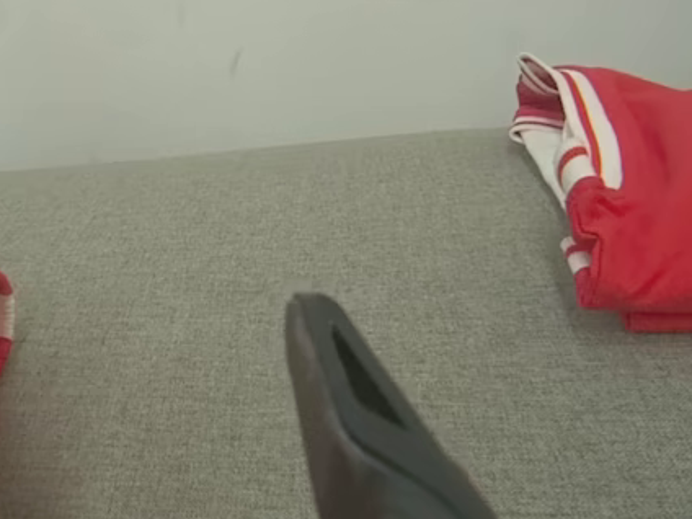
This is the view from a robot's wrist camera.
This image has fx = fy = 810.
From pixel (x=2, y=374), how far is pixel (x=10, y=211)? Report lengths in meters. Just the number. 0.131
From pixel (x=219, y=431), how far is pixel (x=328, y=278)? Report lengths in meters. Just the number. 0.082
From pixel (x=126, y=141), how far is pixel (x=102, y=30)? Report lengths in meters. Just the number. 0.080
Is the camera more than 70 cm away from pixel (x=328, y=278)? No.
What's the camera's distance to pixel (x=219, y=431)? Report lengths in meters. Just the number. 0.225
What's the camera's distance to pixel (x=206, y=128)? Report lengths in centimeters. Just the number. 56.4
